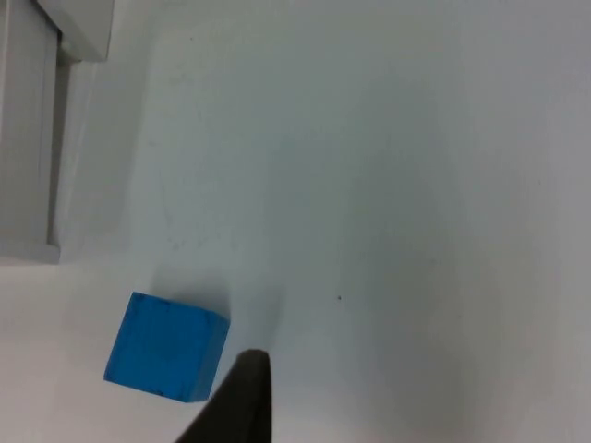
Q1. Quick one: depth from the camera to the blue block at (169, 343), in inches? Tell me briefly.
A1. Approximately 11.8 inches.

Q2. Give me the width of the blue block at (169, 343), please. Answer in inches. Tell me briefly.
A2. About 2.3 inches.

